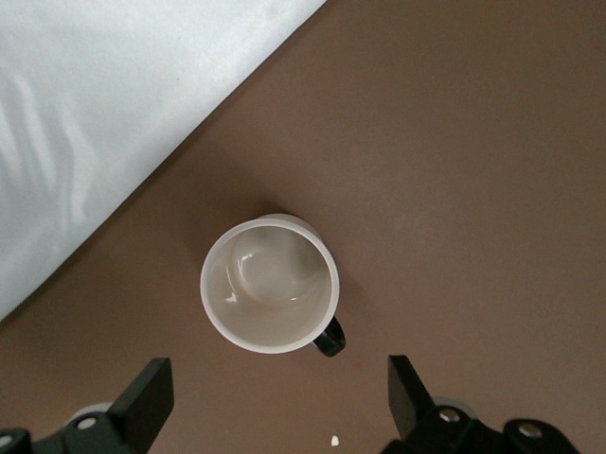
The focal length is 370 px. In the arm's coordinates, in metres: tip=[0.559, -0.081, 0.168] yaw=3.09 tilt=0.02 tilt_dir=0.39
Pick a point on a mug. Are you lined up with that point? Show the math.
Mug: at (269, 283)
Going straight down, the gripper lands at: (295, 270)
Offset right in the image ≈ -0.024 m
Offset up in the image ≈ -0.011 m
Image right, in the arm's axes = (cos(yaw), sin(yaw)) = (cos(3.09), sin(3.09)) = (-0.999, 0.052)
Image up, in the arm's axes = (-sin(yaw), cos(yaw)) = (-0.052, -0.999)
Move = offset right × image right + offset up × image up = -0.024 × (-0.999, 0.052) + (-0.011) × (-0.052, -0.999) = (0.025, 0.010) m
Goal = tip + move = (0.559, -0.081) + (0.025, 0.010) = (0.584, -0.071) m
Length of the move = √(0.025² + 0.010²) = 0.027 m
Lined up (within 0.02 m)? 0.027 ≥ 0.02, so no
